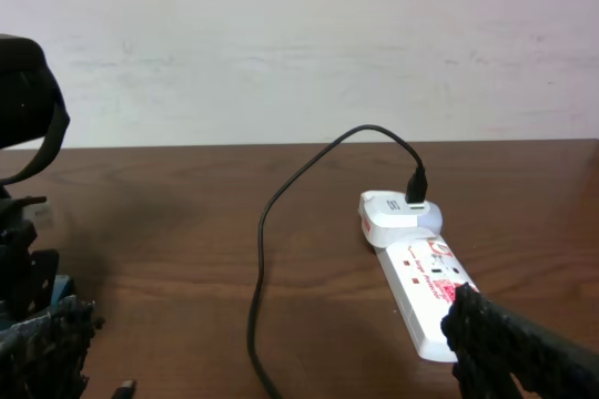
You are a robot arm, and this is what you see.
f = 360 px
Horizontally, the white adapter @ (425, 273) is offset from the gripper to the right.
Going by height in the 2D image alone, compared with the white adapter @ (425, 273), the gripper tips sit lower.
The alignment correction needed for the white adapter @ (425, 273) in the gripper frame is 14 centimeters to the right and 11 centimeters down.
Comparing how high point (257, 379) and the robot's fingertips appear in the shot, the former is lower.
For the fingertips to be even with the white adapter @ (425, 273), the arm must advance 18 centimeters.
